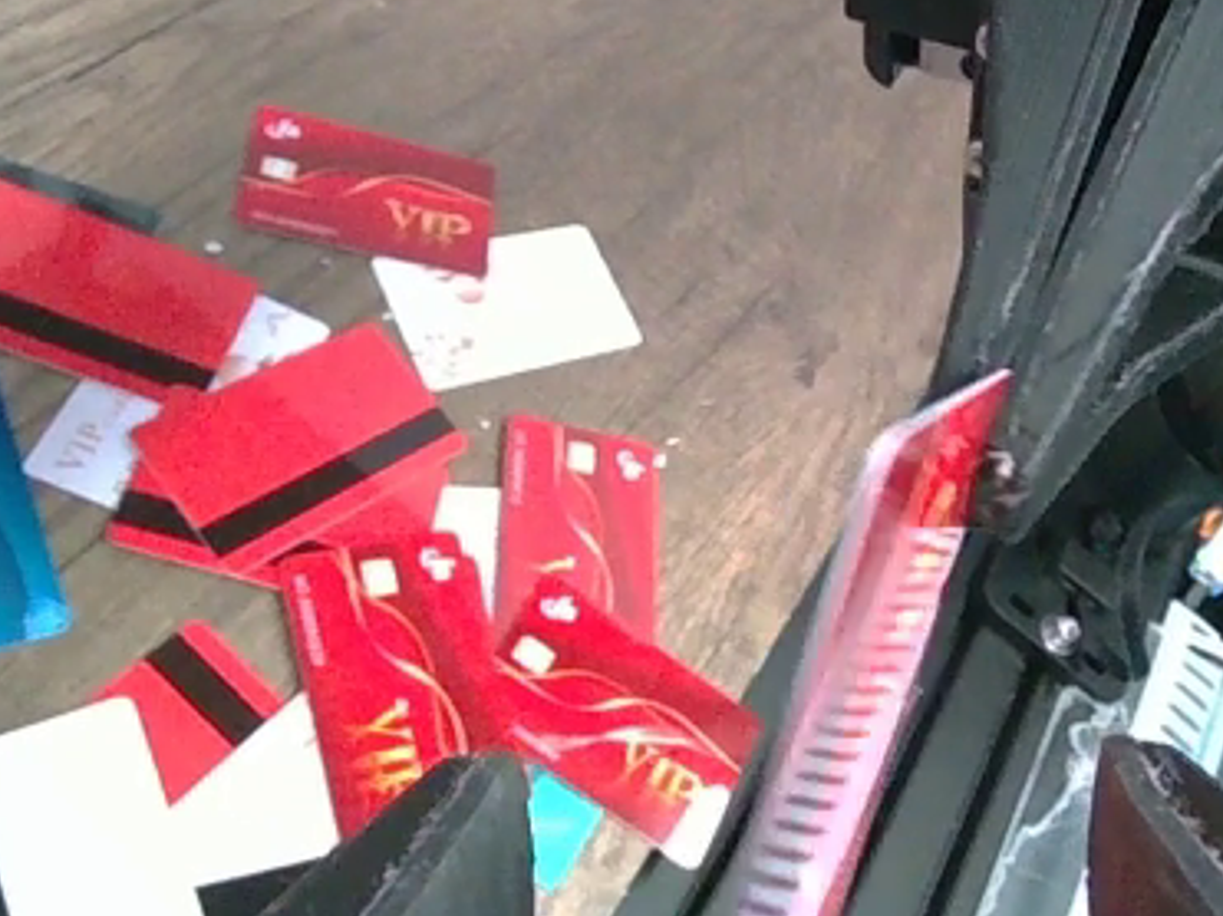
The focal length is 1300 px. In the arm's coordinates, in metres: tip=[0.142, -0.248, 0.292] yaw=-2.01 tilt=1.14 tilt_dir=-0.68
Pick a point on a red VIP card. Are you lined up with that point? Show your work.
Red VIP card: pixel (24, 275)
Going straight down, the gripper lands at: (774, 847)
Gap right in the image ≈ -0.117 m
Gap up in the image ≈ 0.219 m
Image right, in the arm's axes = (cos(yaw), sin(yaw)) = (cos(-2.01), sin(-2.01)) = (-0.425, -0.905)
Image up, in the arm's axes = (-sin(yaw), cos(yaw)) = (0.905, -0.425)
Move = gap right * image right + gap up * image up = -0.117 * (-0.425, -0.905) + 0.219 * (0.905, -0.425) = (0.248, 0.013) m
New position = tip + move = (0.142, -0.248) + (0.248, 0.013) = (0.390, -0.235) m
Distance to move = sqrt(0.248^2 + 0.013^2) = 0.248 m
Lined up (within 0.02 m)? 0.248 >= 0.02, so no
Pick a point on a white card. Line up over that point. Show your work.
White card: pixel (545, 308)
Going straight down, the gripper lands at: (774, 847)
Gap right in the image ≈ 0.040 m (measured in the arm's xy plane; from this camera angle, the point appears left of the landing spot)
Gap up in the image ≈ 0.264 m
Image right, in the arm's axes = (cos(yaw), sin(yaw)) = (cos(-2.01), sin(-2.01)) = (-0.425, -0.905)
Image up, in the arm's axes = (-sin(yaw), cos(yaw)) = (0.905, -0.425)
Move = gap right * image right + gap up * image up = 0.040 * (-0.425, -0.905) + 0.264 * (0.905, -0.425) = (0.222, -0.148) m
New position = tip + move = (0.142, -0.248) + (0.222, -0.148) = (0.364, -0.396) m
Distance to move = sqrt(0.222^2 + (-0.148)^2) = 0.267 m
Already lined up (within 0.02 m)? 0.267 >= 0.02, so no
